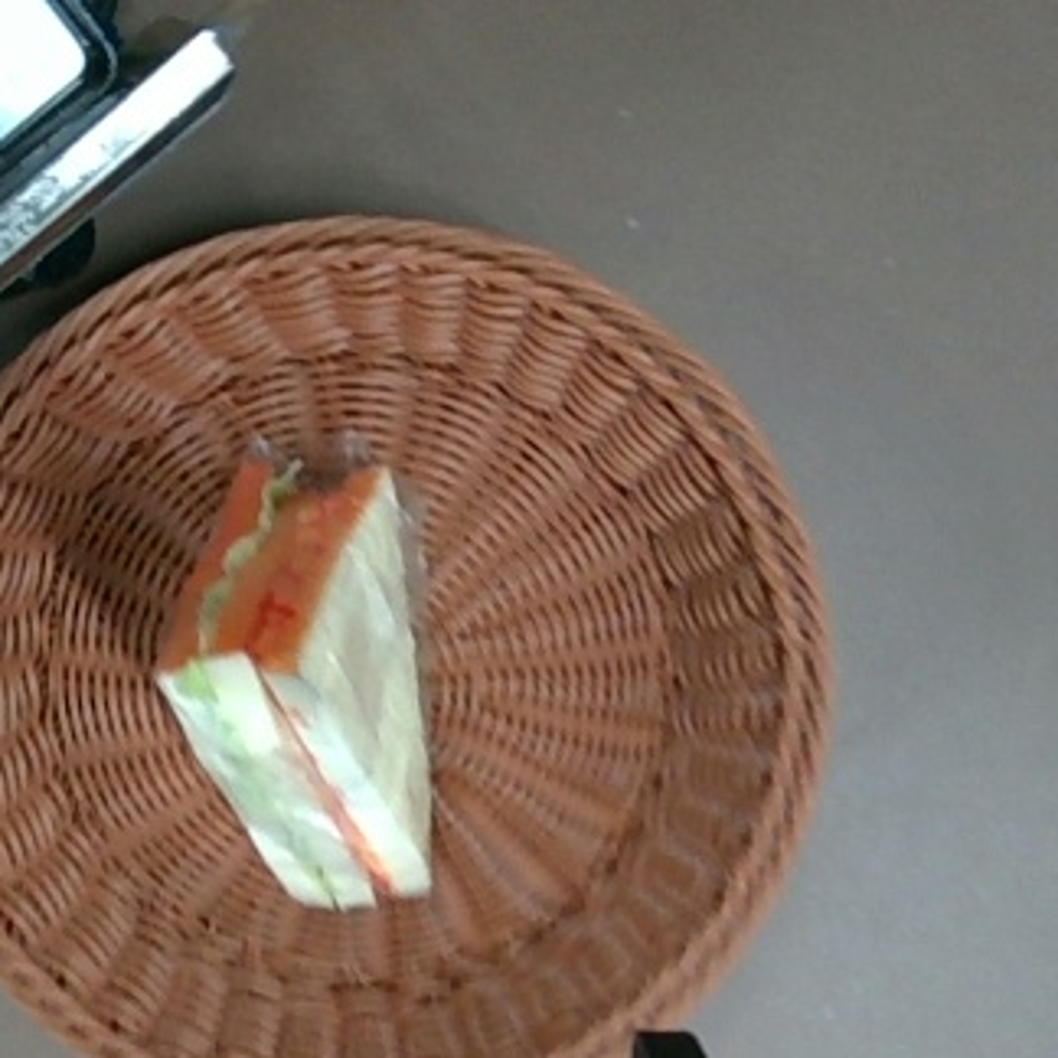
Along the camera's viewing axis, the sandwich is 13 inches out.
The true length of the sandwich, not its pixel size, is 6 inches.
